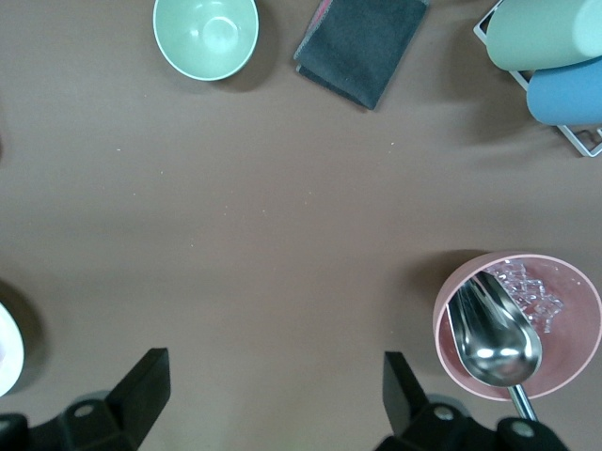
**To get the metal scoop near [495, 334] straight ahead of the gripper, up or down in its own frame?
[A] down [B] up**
[A] down

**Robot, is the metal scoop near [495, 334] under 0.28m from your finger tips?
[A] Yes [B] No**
[B] No

